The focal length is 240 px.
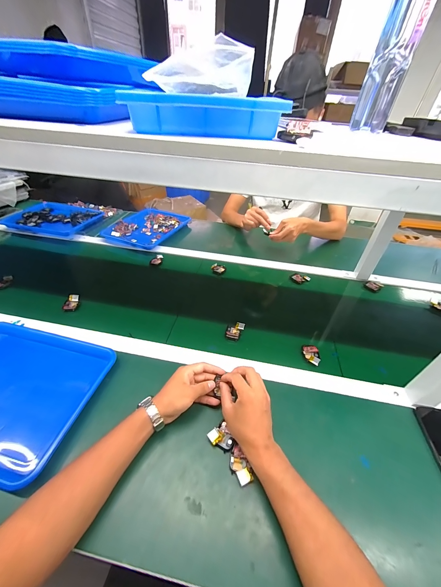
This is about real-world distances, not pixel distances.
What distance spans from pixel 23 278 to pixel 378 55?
5.329ft

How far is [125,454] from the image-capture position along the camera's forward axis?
0.353 m

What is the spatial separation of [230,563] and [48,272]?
1.508m

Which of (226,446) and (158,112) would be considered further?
(226,446)

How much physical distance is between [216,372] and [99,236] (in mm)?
735

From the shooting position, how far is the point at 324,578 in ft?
0.859

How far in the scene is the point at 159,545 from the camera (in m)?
0.313

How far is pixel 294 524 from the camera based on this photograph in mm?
298

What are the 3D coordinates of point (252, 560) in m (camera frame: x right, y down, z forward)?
(0.042, 0.349, 0.311)

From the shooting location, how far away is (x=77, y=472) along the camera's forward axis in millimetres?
325

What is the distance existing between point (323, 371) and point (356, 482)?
0.194 m

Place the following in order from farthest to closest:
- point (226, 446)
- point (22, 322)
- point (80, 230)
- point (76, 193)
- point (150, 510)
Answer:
point (76, 193), point (80, 230), point (22, 322), point (226, 446), point (150, 510)

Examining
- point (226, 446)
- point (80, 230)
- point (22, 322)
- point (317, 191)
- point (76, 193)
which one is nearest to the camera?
point (317, 191)

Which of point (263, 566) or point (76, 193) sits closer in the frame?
point (263, 566)

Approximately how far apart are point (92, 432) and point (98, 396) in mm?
65

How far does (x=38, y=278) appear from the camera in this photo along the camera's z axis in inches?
52.70

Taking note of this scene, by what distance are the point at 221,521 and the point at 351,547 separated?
0.539 ft

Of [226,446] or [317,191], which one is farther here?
[226,446]

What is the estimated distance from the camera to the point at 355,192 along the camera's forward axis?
287mm

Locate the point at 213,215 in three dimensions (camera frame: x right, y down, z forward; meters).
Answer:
(-0.073, -0.765, 2.335)

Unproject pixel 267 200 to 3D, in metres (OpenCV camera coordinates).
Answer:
(0.211, -0.419, 1.070)

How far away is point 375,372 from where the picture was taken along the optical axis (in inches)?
24.52

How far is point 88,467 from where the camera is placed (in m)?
0.329
